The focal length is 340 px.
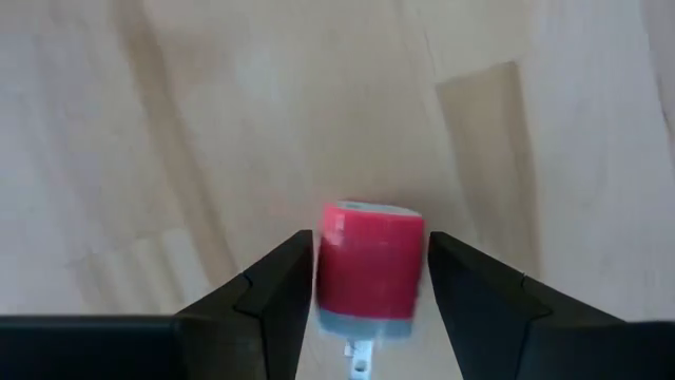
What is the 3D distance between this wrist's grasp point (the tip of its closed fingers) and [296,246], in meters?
0.028

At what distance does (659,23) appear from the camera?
4.99 inches

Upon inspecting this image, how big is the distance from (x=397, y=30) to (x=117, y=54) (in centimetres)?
9.2

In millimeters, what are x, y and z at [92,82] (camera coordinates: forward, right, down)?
(108, -79, -35)

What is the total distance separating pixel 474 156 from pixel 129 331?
0.381 ft

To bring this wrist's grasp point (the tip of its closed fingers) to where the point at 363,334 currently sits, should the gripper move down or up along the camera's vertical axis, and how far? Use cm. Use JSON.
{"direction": "down", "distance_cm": 2.2}

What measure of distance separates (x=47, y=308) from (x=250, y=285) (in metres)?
0.090

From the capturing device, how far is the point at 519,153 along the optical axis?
0.125m

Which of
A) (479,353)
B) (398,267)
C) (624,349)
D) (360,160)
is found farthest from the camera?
(360,160)

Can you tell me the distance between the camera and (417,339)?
0.126m

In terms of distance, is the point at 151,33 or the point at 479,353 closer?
the point at 479,353

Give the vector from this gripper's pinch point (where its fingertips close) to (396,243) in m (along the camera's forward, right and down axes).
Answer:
(-0.013, 0.006, -0.005)

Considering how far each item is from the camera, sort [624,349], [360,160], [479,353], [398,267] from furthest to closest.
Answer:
[360,160] → [398,267] → [479,353] → [624,349]

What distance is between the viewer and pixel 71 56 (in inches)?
4.18

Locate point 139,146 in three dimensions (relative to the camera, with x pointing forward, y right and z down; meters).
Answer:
(0.111, -0.065, -0.015)

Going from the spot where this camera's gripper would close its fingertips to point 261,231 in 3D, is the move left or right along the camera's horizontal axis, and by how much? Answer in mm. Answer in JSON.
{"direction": "left", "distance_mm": 37}

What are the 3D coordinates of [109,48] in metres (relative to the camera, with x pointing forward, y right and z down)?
(0.107, -0.073, -0.046)

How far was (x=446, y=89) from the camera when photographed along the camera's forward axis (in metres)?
0.120

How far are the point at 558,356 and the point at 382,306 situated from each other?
5.1 centimetres

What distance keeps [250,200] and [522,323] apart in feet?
0.284

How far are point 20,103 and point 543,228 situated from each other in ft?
0.601

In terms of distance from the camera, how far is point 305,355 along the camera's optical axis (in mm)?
122

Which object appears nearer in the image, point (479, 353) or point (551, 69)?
point (479, 353)

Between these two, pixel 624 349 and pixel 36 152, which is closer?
pixel 624 349

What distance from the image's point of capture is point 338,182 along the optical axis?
0.119 metres

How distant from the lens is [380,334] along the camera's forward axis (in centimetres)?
9.9

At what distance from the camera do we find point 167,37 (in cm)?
10.9
